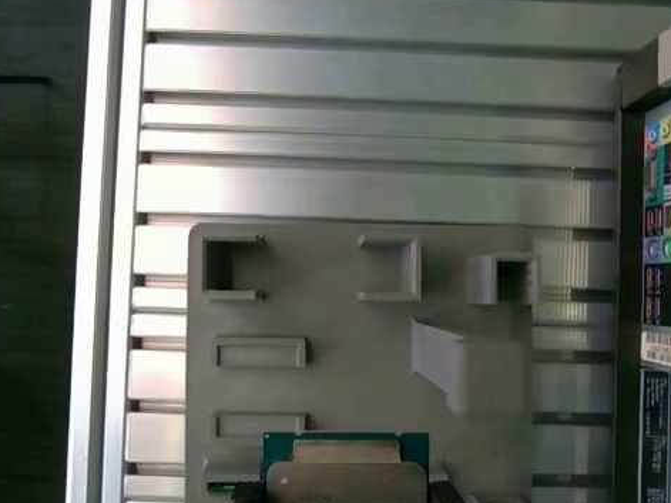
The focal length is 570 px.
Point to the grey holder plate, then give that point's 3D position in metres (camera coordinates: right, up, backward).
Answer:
(299, 279), at (-0.022, -0.018, -0.355)

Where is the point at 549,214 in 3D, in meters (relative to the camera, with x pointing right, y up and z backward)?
(0.139, 0.024, -0.368)

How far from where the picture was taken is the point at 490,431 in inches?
13.90

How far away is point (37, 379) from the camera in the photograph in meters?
1.169

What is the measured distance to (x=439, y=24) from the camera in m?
0.372

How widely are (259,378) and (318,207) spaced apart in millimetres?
114

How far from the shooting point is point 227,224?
1.178 ft

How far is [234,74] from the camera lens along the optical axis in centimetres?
36.7

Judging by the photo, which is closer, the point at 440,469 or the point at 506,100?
the point at 440,469

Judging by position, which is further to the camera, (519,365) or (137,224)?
(137,224)

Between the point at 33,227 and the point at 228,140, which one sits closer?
the point at 228,140

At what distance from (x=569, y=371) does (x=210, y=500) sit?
24.2 centimetres

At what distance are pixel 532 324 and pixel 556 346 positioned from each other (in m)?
0.024

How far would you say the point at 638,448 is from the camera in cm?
34.2

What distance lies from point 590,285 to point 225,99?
26.6 cm

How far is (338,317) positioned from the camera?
35.4 cm

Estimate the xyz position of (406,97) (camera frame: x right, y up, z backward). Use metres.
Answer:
(0.046, 0.100, -0.369)

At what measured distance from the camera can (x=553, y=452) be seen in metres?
0.359
